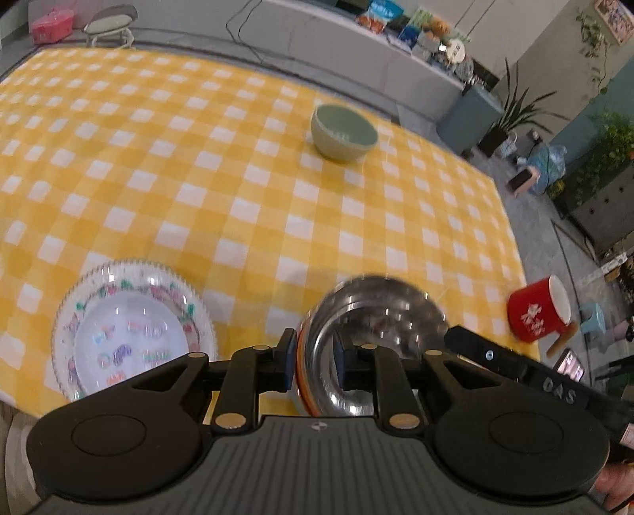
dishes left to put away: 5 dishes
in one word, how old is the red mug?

unknown

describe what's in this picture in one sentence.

a black gripper reaches over a table with a checked cloth that holds some plates, bowls and a mug, with plants and other clutter on the floor behind.

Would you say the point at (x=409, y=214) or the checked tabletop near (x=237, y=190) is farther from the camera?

the point at (x=409, y=214)

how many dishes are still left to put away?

there are 5 dishes left to put away.

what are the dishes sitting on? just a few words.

on a yellow and white checked tablecloth

